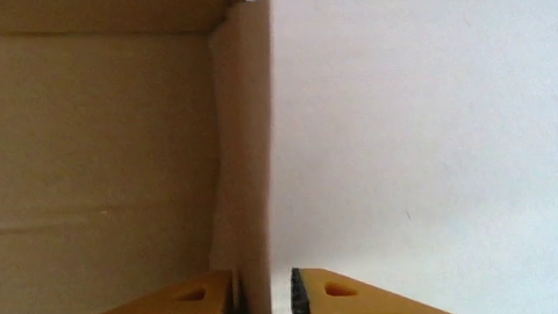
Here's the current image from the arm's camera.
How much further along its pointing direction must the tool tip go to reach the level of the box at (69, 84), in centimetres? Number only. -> 2.4
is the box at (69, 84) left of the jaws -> Yep.
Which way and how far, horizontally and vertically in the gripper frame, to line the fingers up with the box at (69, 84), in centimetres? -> 4.5 left / 3.7 up
